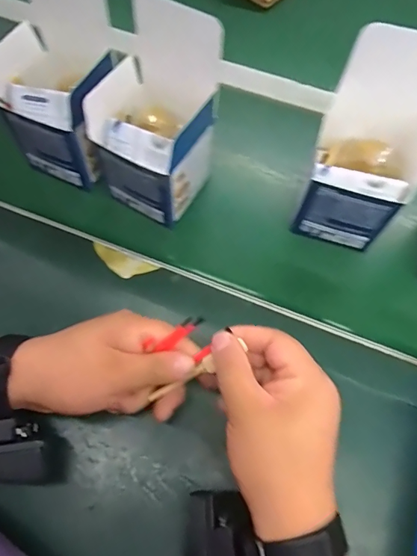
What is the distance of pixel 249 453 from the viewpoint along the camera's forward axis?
27.5 cm

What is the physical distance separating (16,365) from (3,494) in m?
0.108

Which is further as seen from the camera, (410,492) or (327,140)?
(327,140)

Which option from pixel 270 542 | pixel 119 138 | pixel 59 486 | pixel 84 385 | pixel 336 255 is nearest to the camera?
pixel 270 542

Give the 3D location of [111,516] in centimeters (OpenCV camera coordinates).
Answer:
(-7.4, 18.1, 34.0)

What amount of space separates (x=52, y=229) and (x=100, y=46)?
0.194 meters

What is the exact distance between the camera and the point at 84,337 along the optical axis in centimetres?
31.5

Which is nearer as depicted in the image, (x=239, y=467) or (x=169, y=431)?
(x=239, y=467)

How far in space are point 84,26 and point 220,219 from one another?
22.7 cm

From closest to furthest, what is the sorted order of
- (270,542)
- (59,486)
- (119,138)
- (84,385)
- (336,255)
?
(270,542)
(84,385)
(59,486)
(119,138)
(336,255)

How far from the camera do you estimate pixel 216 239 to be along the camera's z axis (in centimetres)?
47.5

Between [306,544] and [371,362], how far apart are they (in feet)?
0.602

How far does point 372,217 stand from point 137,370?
0.243 meters

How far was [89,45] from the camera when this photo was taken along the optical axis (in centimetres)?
41.0

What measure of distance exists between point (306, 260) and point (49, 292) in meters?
0.280

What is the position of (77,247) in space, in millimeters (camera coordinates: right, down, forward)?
(-132, -31, 427)

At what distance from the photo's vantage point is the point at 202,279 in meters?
0.417

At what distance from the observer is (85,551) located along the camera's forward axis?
330mm

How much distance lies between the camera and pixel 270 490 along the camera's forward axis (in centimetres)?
26.7

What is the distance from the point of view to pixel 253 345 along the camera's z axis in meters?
0.313

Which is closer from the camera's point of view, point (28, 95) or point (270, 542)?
point (270, 542)

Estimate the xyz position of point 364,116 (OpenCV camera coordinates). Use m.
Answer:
(0.138, -0.144, 0.370)

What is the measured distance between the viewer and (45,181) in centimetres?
46.9
